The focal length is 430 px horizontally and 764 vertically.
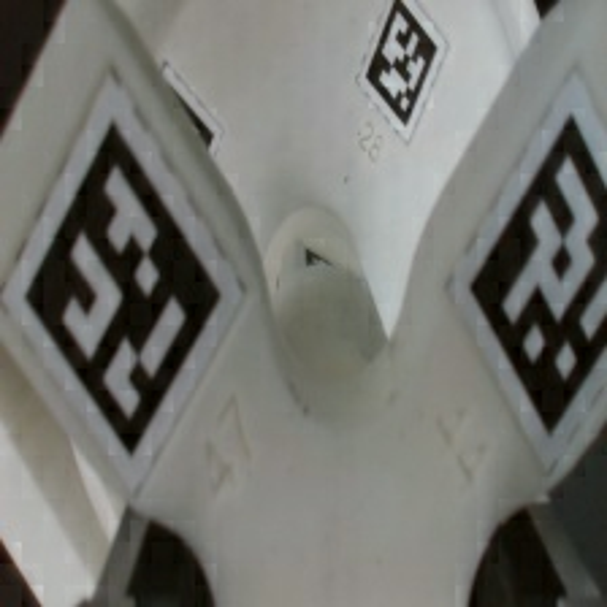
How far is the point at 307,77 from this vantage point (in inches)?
6.56

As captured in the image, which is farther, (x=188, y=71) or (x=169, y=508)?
(x=188, y=71)

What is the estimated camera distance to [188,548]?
0.231 feet

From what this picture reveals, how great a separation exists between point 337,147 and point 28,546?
0.487ft

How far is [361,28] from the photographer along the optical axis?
0.544 ft

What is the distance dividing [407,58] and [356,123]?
0.080 feet

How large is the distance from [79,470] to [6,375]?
1.36 inches

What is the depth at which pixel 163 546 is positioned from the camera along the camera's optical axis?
2.73 inches

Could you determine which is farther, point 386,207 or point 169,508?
point 386,207

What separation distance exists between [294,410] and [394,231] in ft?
0.395

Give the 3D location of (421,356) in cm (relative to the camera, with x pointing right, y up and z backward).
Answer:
(1.7, -0.5, -6.5)

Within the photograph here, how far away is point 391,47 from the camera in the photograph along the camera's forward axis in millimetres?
168

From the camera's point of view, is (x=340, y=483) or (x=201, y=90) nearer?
(x=340, y=483)

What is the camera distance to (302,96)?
16.8cm

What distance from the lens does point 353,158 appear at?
17.3 cm

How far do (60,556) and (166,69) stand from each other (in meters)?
0.114

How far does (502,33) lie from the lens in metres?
0.166

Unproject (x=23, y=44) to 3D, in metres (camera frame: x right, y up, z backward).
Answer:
(-0.107, 0.054, -0.161)

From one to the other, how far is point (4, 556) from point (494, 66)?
24.4cm

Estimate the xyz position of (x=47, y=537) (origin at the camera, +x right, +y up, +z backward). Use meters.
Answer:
(-0.100, -0.052, -0.165)

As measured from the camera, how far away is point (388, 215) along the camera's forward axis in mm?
178
